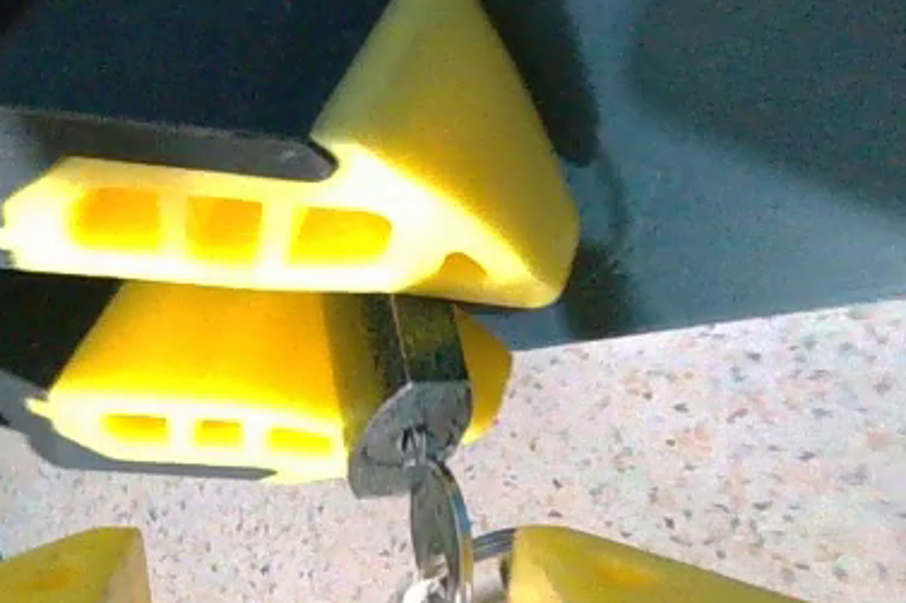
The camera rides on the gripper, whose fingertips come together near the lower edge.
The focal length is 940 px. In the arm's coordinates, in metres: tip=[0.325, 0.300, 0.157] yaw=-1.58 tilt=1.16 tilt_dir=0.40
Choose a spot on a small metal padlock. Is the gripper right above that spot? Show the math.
Small metal padlock: at (388, 356)
Where the gripper would land: (444, 598)
Error right in the picture ≈ 0.004 m
Error up in the picture ≈ 0.025 m
Picture right, in the arm's axes = (cos(yaw), sin(yaw)) = (cos(-1.58), sin(-1.58)) = (-0.009, -1.000)
Picture up, in the arm's axes = (-sin(yaw), cos(yaw)) = (1.000, -0.009)
Move = error right · picture right + error up · picture up = 0.004 · (-0.009, -1.000) + 0.025 · (1.000, -0.009) = (0.025, -0.004) m
New position = tip + move = (0.325, 0.300) + (0.025, -0.004) = (0.350, 0.296) m
Distance to move = √(0.025² + (-0.004)²) = 0.025 m
Lined up (within 0.02 m)? 0.025 ≥ 0.02, so no
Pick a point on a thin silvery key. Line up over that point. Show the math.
Thin silvery key: at (436, 534)
Where the gripper would land: (444, 598)
Error right in the picture ≈ 0.000 m
Error up in the picture ≈ 0.007 m
Picture right, in the arm's axes = (cos(yaw), sin(yaw)) = (cos(-1.58), sin(-1.58)) = (-0.009, -1.000)
Picture up, in the arm's axes = (-sin(yaw), cos(yaw)) = (1.000, -0.009)
Move = error right · picture right + error up · picture up = 0.000 · (-0.009, -1.000) + 0.007 · (1.000, -0.009) = (0.007, 0.000) m
New position = tip + move = (0.325, 0.300) + (0.007, 0.000) = (0.332, 0.300) m
Distance to move = √(0.007² + 0.000²) = 0.007 m
Lined up already (within 0.02 m)? 0.007 < 0.02, so yes
